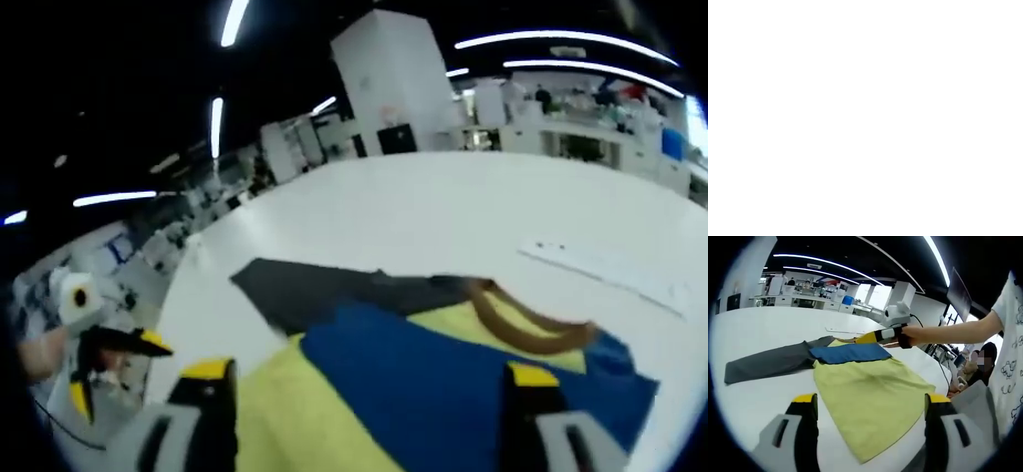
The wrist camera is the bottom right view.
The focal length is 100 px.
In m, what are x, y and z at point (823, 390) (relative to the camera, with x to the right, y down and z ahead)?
(-0.103, 0.086, 0.196)

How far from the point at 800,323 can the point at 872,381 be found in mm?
489

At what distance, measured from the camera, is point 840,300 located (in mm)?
2336

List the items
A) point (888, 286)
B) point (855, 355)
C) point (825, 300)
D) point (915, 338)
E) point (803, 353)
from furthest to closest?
point (888, 286) > point (825, 300) > point (855, 355) > point (915, 338) > point (803, 353)

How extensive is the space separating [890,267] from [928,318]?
9.810ft

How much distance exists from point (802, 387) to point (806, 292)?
396.3cm

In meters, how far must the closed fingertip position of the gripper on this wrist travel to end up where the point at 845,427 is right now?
0.097

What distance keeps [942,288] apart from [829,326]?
4.629 meters

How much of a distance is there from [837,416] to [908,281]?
5204 mm

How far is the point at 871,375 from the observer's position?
0.994 ft

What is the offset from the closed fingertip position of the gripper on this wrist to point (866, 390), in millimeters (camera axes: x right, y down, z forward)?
(-8, 46, 122)

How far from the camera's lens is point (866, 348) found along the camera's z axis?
0.449 metres

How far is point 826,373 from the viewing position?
0.242m

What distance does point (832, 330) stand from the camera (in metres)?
0.532

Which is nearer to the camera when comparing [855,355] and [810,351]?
[810,351]

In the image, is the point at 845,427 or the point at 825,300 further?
the point at 825,300

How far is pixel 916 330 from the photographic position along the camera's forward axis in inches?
11.67

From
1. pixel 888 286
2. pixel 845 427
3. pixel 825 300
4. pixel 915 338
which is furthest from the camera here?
pixel 888 286

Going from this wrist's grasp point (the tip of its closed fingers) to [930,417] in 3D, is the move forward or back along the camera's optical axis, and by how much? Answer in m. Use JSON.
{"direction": "back", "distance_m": 0.058}

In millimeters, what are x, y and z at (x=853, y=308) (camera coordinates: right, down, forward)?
(-437, -1153, 2569)

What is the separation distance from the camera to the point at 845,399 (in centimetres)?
20.0

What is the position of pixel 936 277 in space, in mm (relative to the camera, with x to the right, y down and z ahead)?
(2339, -2628, 2376)

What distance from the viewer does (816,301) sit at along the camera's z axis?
2.494 metres

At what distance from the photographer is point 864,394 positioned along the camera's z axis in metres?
0.231

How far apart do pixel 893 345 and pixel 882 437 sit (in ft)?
0.890

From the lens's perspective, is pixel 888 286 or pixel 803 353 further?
pixel 888 286

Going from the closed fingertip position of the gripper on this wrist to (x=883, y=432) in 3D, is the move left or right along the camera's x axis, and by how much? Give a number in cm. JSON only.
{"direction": "right", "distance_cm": 2.8}
